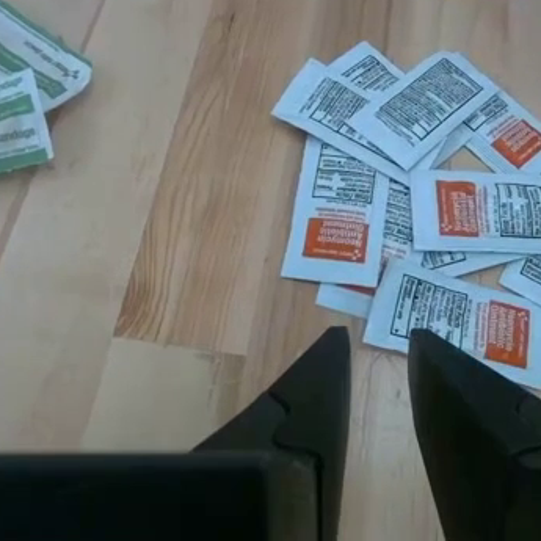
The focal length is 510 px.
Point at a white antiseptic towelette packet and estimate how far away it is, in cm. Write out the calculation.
Pixel: (339, 212)
Edges: (295, 206), (383, 223)
Size in the image = sqrt((383 - 295)^2 + (223 - 206)^2) = 90 px
Physical size: about 3.2 cm
Distance from the camera = focal length * physical size / size in the image = 510 * 3.2 / 90 = 18.1 cm
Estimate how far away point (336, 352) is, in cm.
9.2
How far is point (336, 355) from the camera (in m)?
0.09
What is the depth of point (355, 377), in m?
0.17
